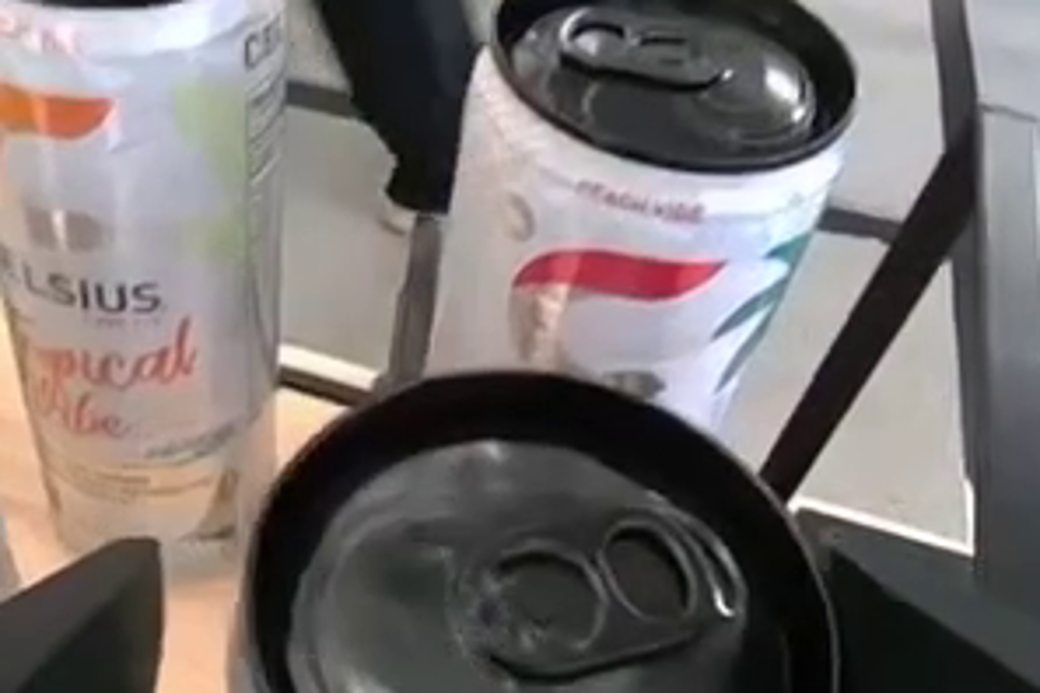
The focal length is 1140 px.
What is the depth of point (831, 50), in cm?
17.1
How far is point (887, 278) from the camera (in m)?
0.233
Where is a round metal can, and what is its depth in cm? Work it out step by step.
Pixel: (663, 78)
Edge pixels: (462, 140), (814, 221)
Size in pixels = √((814 − 462)² + (221 − 140)²) = 361 px
Actual size ≈ 5.3 cm
Depth = focal length × actual size ÷ size in pixels = 1140 × 5.3 ÷ 361 = 16.7 cm
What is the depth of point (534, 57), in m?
0.166
